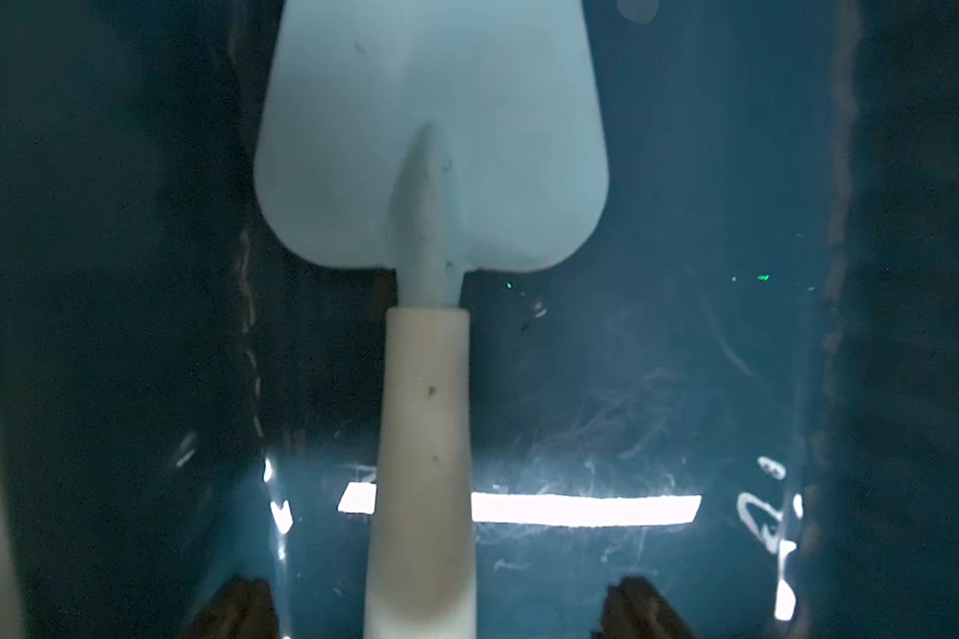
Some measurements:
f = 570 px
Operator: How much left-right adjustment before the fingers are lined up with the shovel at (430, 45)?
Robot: left by 0.2 cm
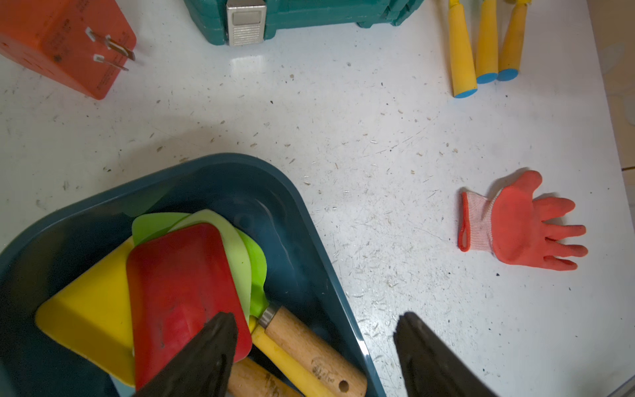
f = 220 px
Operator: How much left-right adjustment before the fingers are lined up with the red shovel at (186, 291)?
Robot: left by 8.5 cm
